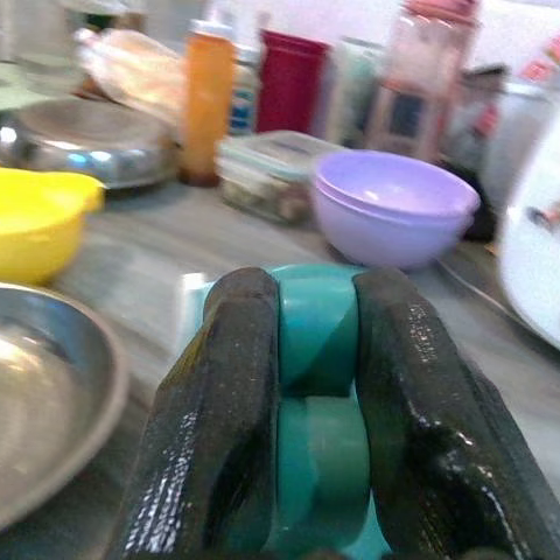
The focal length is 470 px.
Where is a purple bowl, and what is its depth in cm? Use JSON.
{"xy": [375, 181], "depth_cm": 47.4}
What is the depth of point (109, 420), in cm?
19.4
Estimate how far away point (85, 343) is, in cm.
24.7
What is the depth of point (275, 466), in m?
0.071
